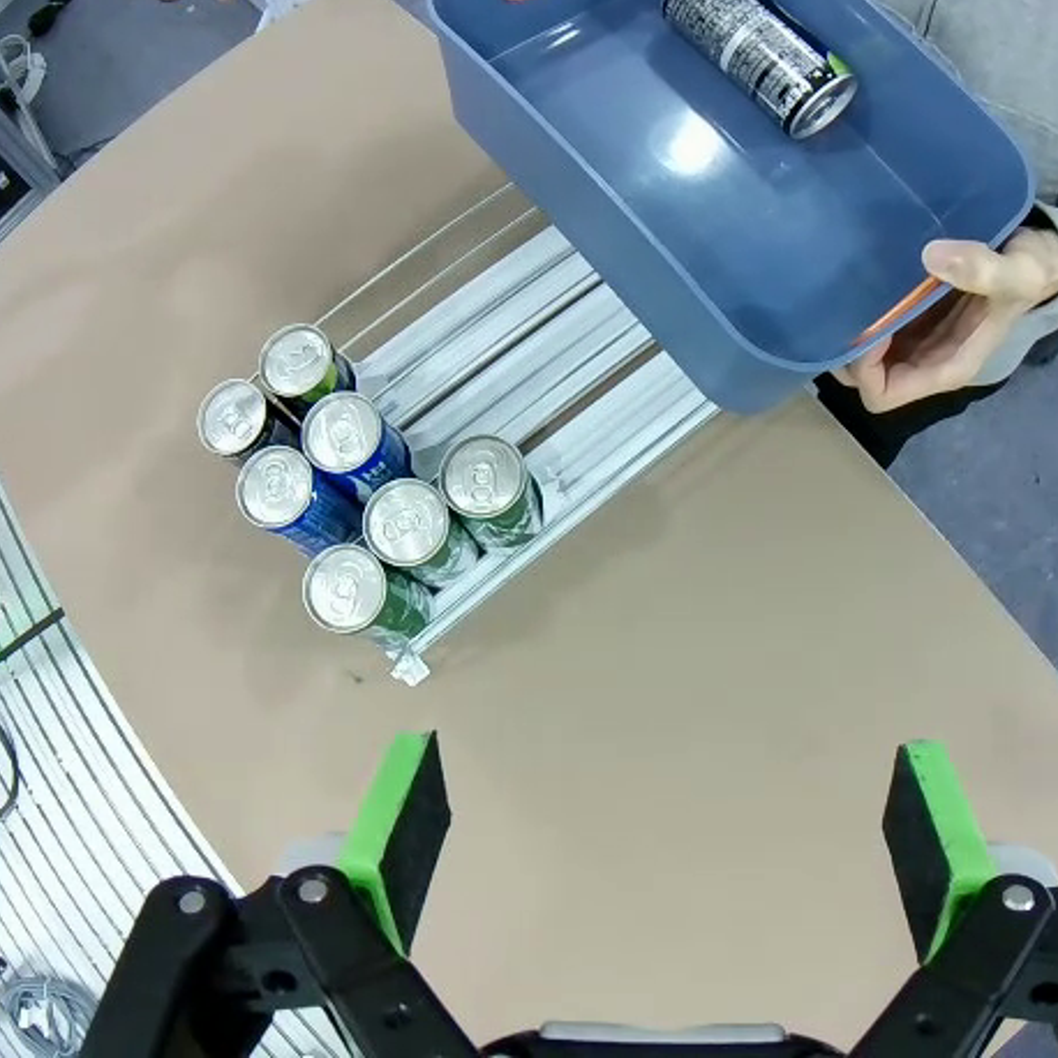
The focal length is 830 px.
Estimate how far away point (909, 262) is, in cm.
43.8
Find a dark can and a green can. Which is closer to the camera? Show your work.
Dark can: pixel (717, 8), depth ≈ 40.3 cm
Green can: pixel (493, 490), depth ≈ 47.9 cm
Depths: 40.3 < 47.9
Closer: dark can
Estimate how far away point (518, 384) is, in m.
0.63
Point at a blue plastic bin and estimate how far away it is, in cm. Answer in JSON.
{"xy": [758, 248], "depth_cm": 43.5}
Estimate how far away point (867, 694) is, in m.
0.60
